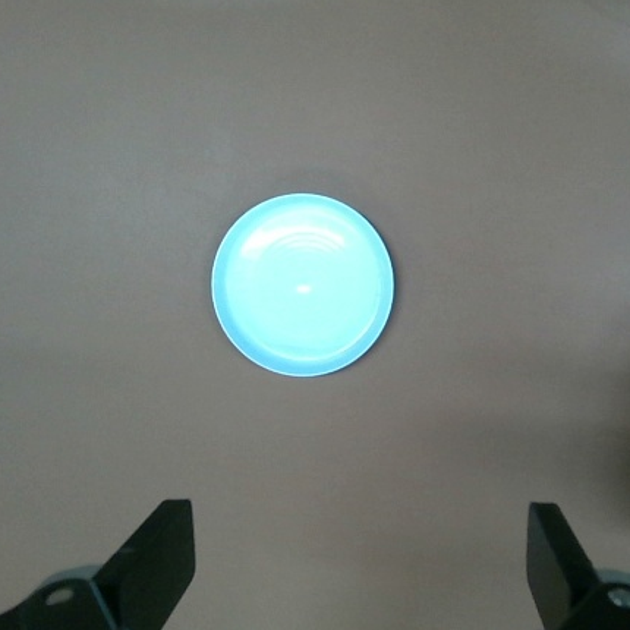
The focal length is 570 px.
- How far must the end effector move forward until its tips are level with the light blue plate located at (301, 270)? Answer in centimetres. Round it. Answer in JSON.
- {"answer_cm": 43}
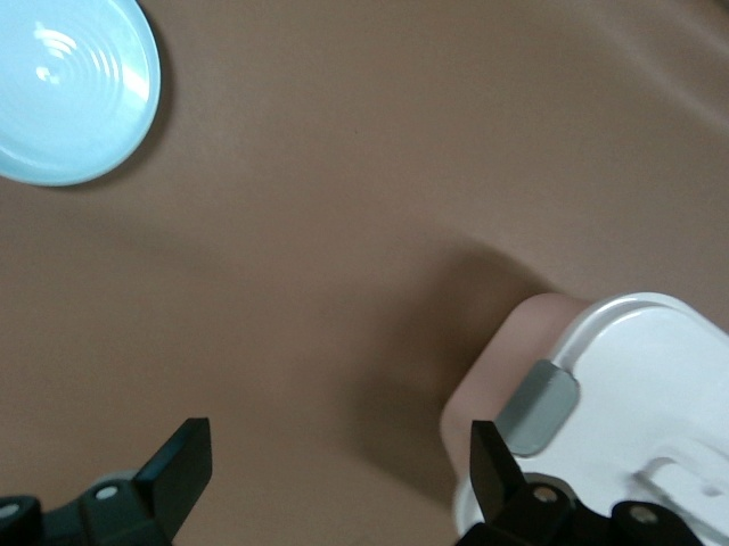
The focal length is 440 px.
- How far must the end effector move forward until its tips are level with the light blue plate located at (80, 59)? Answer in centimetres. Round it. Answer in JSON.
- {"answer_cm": 22}
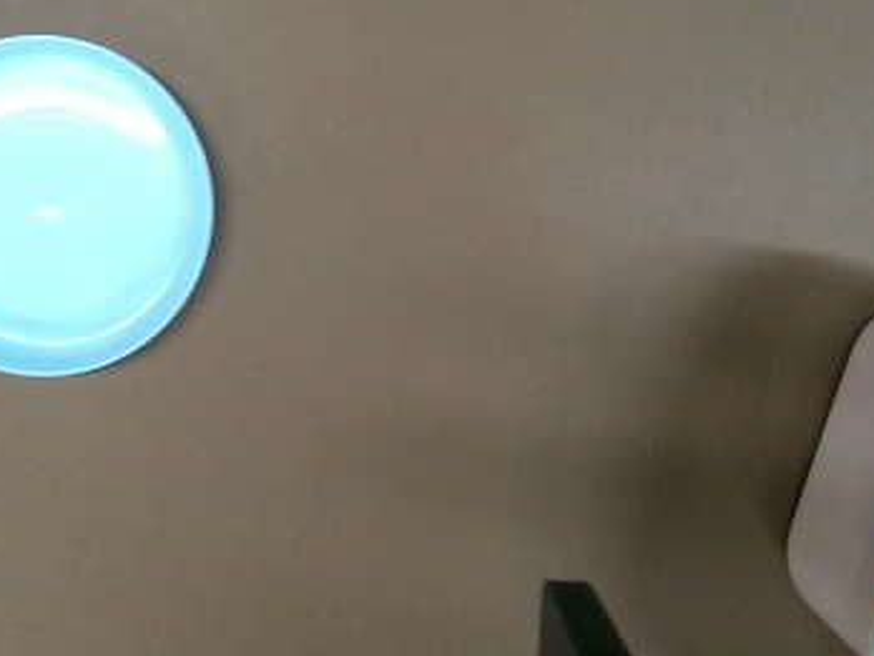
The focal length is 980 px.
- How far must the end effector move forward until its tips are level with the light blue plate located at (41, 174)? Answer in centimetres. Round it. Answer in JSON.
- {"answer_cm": 38}
